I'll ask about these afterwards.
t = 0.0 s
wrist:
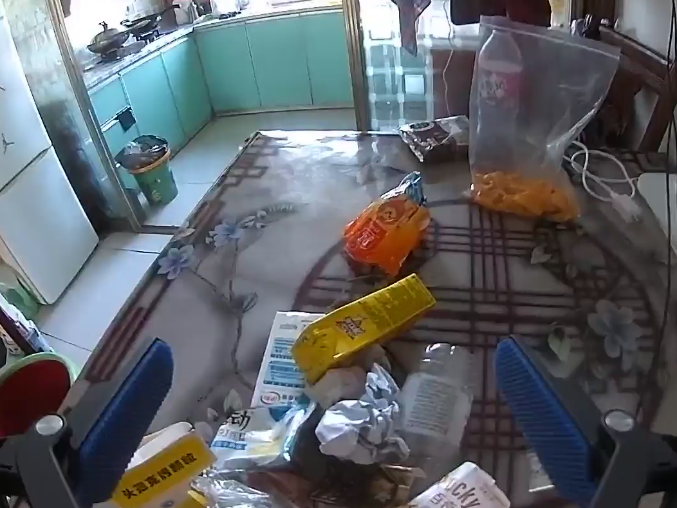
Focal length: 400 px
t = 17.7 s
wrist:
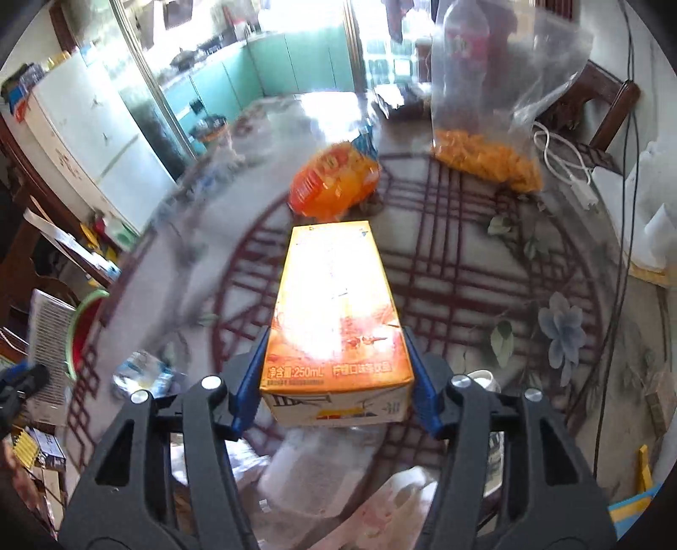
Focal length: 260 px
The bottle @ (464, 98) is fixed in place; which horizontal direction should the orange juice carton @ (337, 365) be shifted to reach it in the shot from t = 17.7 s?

right

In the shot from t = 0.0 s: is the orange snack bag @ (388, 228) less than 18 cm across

Yep

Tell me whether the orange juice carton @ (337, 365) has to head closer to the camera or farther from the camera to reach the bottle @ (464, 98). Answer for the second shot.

farther

